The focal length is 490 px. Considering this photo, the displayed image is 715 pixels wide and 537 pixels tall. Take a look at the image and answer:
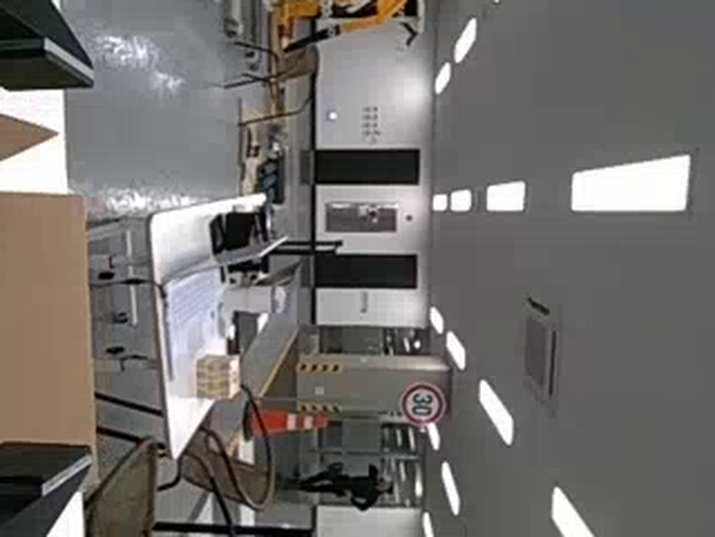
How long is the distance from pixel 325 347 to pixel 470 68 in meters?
5.839

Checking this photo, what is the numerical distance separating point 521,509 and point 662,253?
3.156 meters

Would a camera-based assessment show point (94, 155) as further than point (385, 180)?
No

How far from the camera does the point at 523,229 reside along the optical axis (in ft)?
15.547

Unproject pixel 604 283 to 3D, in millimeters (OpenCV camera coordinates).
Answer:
(1587, 94, 3214)

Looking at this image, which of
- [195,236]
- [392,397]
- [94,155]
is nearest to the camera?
[195,236]

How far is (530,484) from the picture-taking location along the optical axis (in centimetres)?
447.5

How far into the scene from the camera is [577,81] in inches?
142.44

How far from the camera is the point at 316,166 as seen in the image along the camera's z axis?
9.450 m

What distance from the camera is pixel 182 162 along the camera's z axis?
304.6 cm

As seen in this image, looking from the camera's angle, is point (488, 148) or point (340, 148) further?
point (340, 148)

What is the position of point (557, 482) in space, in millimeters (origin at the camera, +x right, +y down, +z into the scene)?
(1568, 1684, 3897)

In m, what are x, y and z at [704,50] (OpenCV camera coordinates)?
(1.593, -1.004, 2.307)

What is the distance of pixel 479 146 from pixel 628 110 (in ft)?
11.447

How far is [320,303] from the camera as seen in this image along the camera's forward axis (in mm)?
9763

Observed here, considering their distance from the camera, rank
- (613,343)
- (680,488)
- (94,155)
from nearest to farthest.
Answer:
(94,155)
(680,488)
(613,343)

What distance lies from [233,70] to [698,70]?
3322mm

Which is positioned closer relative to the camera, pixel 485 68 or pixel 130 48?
pixel 130 48

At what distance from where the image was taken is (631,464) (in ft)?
9.469

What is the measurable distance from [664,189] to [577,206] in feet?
3.223

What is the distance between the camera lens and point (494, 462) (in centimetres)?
554.5

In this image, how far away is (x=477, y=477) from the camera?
635.4 cm

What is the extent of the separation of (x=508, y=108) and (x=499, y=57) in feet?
2.497
